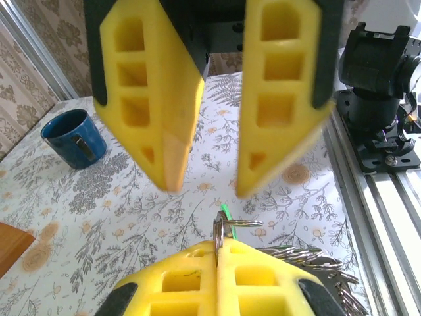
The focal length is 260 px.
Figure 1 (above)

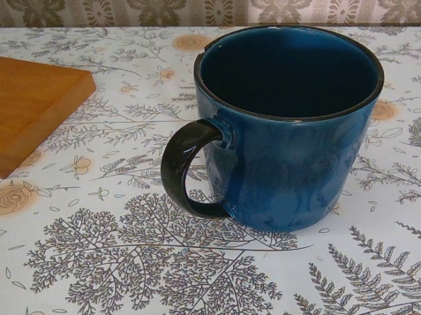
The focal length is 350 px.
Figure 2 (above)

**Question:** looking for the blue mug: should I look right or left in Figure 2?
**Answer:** right

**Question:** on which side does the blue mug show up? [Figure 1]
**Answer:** left

